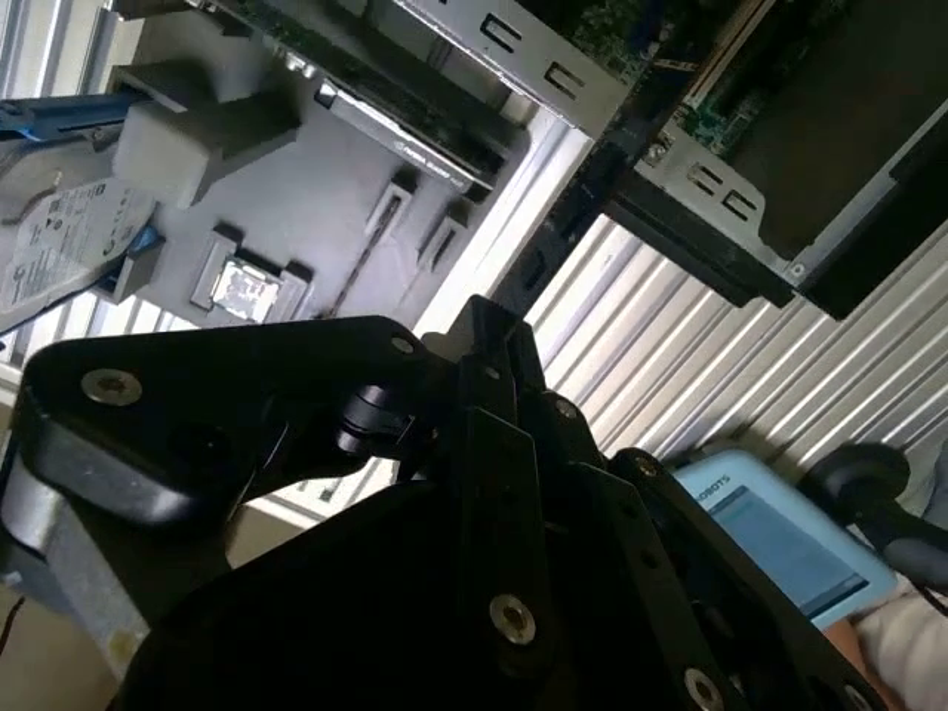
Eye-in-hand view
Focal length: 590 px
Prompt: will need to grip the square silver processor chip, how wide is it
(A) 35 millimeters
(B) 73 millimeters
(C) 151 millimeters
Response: A

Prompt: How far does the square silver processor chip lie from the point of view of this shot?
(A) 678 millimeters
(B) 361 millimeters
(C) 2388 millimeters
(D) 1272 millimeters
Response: B

